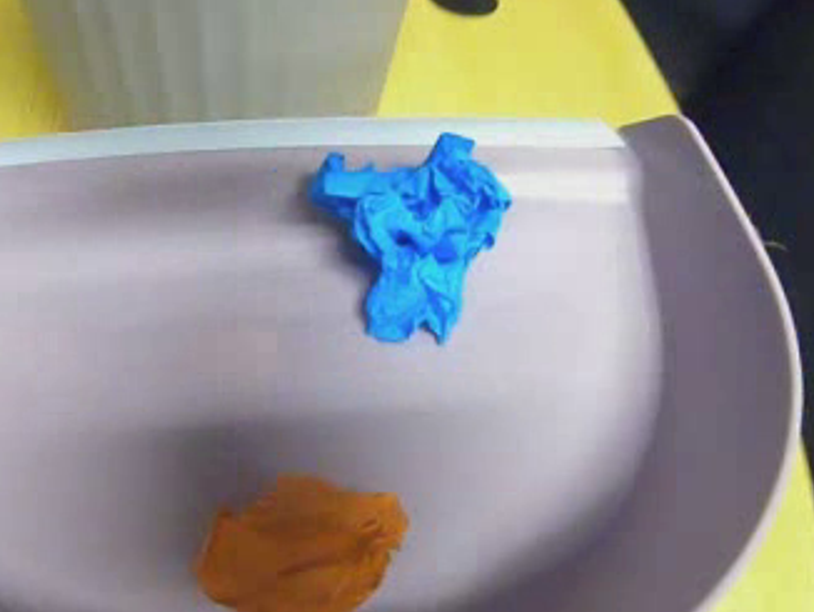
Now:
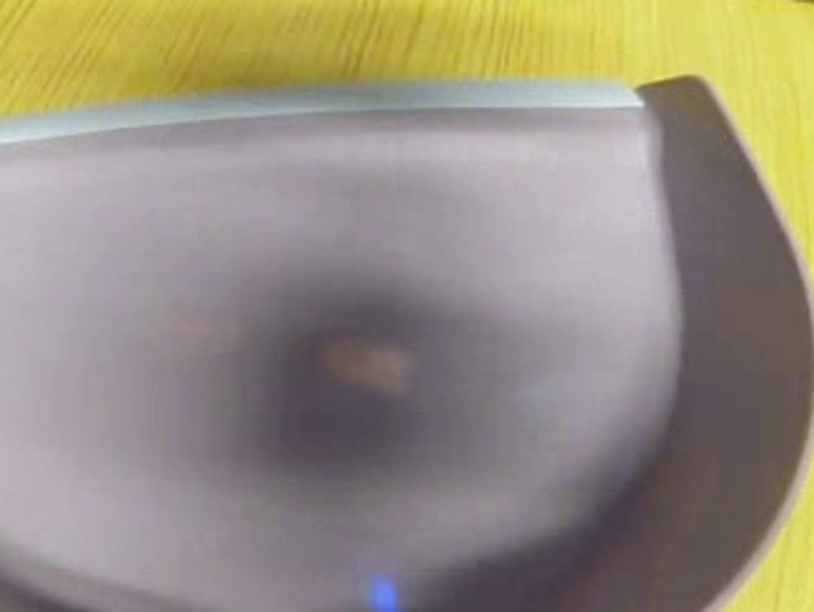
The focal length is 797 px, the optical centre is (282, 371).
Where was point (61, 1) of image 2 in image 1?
out of view
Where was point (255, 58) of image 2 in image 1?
out of view
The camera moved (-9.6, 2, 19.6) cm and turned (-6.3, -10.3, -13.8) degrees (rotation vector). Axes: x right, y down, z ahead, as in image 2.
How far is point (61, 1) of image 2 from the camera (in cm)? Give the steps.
Same point in image 1: out of view, so can't triangulate
Depth by eye ≈ 20.9 cm
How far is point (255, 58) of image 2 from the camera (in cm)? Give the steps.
Same point in image 1: out of view, so can't triangulate
Depth by eye ≈ 19.4 cm
